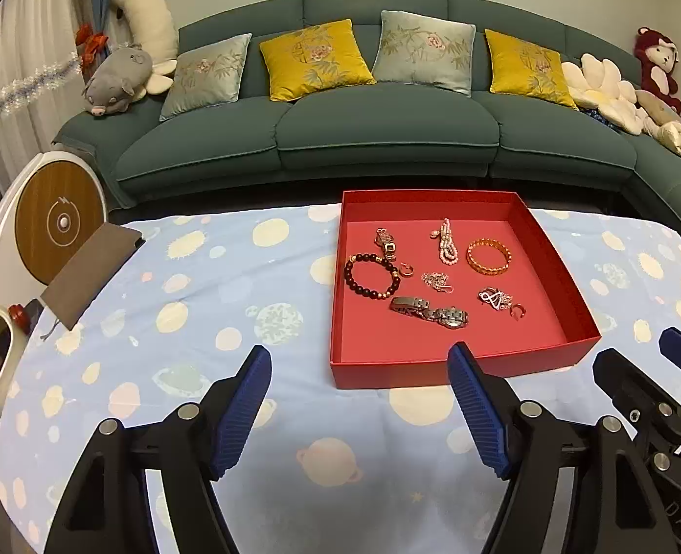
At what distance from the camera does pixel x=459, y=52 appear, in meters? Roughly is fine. Approximately 0.92 m.
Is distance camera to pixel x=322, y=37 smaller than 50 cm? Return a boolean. False
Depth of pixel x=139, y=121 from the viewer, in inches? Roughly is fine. 39 in from the camera.
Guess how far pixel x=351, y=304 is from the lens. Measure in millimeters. Roughly 309 mm.
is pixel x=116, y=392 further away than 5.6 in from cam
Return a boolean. True
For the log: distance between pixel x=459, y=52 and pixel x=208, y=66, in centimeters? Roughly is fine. ~106 cm
